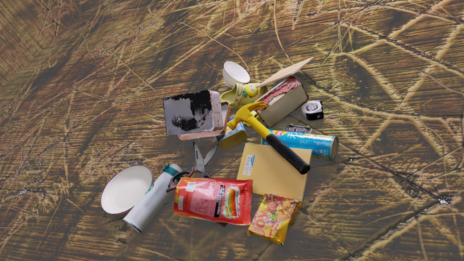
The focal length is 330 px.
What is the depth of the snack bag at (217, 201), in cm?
89.6
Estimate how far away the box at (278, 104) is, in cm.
107.2
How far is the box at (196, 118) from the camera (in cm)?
110.4
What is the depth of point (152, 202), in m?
0.98
